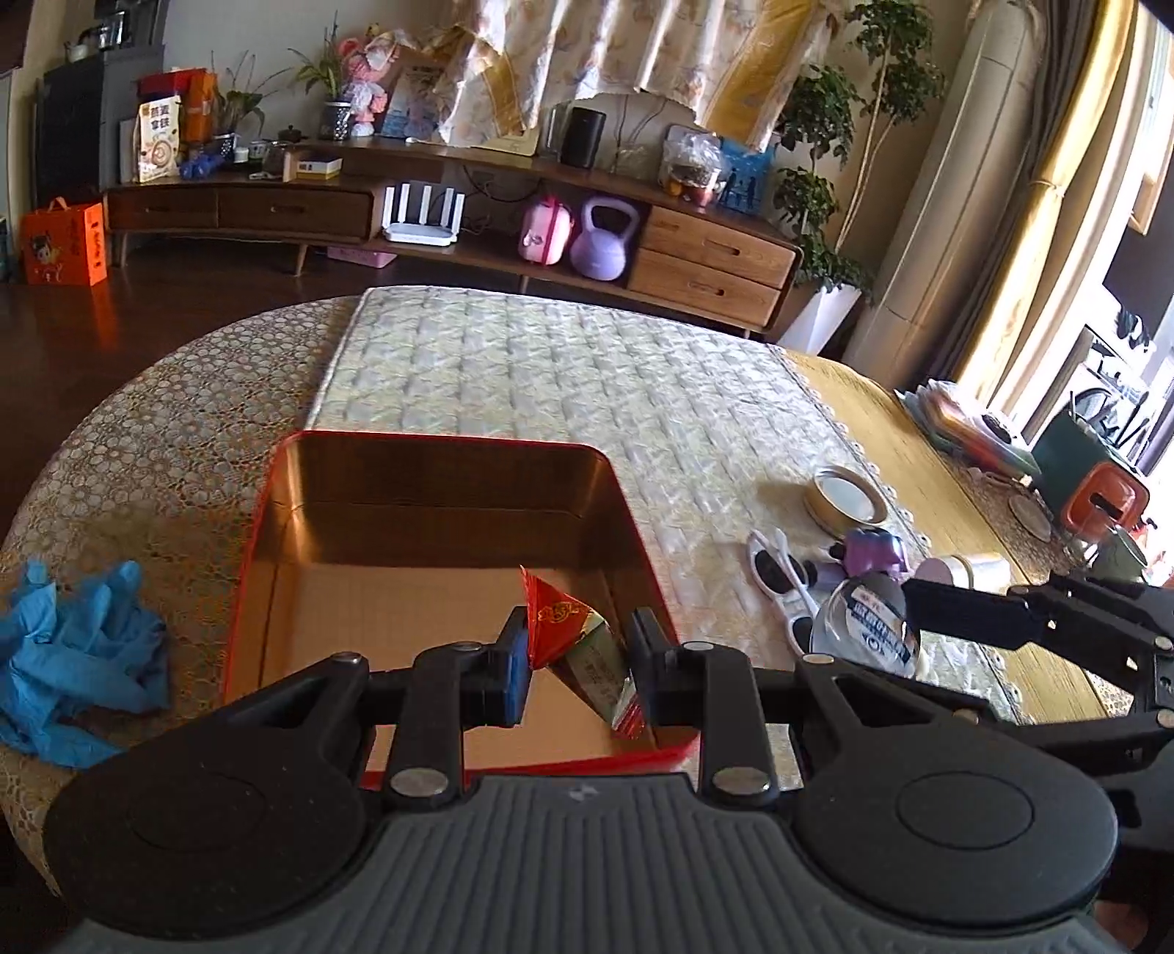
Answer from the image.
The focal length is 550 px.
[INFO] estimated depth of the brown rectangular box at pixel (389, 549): 29.3 centimeters.
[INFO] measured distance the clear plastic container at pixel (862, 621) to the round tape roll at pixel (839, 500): 30.4 centimeters.
